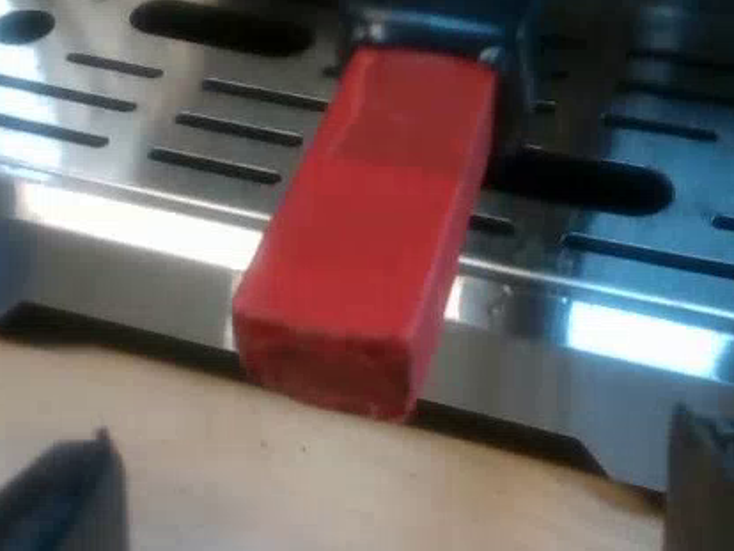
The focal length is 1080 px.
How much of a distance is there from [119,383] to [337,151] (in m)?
0.19

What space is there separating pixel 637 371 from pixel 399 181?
0.12 meters

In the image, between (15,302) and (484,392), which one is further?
(15,302)

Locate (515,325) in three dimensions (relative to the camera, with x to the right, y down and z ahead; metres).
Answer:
(0.034, 0.011, 0.248)

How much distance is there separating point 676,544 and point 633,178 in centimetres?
17.9

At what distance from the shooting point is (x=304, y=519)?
274 millimetres

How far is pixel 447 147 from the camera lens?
13.8 centimetres

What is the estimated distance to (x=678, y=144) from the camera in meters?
0.28

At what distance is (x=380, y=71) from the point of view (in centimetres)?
14.9

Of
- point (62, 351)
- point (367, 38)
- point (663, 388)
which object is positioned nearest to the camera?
point (367, 38)

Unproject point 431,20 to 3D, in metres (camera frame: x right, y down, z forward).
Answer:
(0.009, -0.035, 0.150)

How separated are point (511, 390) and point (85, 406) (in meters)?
0.12

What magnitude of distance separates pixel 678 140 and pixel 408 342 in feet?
0.63

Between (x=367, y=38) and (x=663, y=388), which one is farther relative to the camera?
(x=663, y=388)

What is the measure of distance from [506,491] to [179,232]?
0.347 ft

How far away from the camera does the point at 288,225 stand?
0.13m

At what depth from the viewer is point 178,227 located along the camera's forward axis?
0.27 m

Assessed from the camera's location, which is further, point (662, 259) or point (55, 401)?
point (55, 401)

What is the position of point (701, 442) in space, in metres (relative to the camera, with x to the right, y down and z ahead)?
(0.033, 0.017, 0.108)

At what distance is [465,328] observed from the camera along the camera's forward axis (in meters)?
0.25

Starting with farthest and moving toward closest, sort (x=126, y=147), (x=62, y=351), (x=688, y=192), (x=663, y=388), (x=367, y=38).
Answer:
(x=62, y=351)
(x=126, y=147)
(x=688, y=192)
(x=663, y=388)
(x=367, y=38)

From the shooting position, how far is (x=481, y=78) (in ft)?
0.48

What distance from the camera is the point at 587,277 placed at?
0.825 feet
